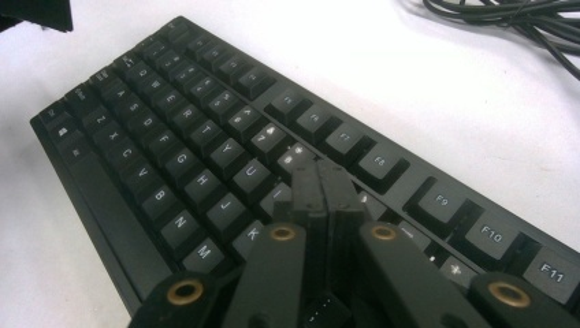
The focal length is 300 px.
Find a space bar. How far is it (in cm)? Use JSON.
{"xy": [145, 268], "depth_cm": 12.3}
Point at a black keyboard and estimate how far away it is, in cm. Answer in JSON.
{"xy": [178, 137], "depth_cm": 16.1}
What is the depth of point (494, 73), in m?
0.168
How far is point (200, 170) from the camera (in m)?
0.144
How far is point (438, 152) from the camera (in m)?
0.148
